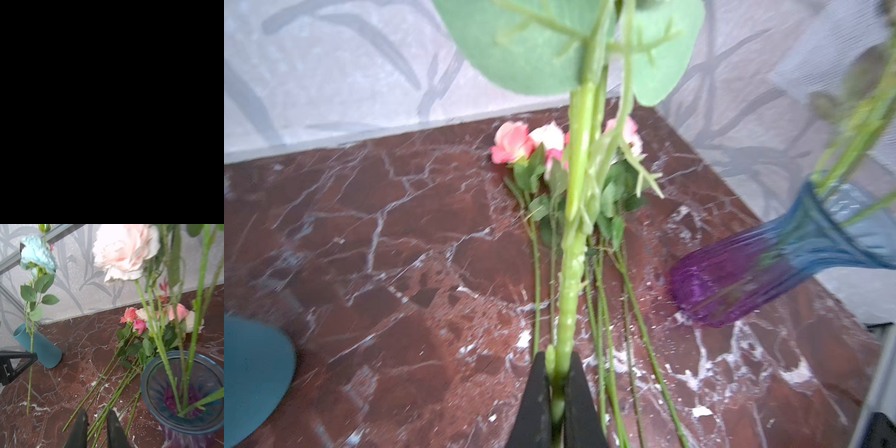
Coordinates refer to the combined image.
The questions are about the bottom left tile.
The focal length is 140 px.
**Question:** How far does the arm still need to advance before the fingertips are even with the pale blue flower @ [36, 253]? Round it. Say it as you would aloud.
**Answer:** twenty-seven centimetres

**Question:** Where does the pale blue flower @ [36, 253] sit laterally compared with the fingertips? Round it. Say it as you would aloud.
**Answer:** left eleven centimetres

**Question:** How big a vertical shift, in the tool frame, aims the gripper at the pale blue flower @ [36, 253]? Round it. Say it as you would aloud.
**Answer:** up ten centimetres

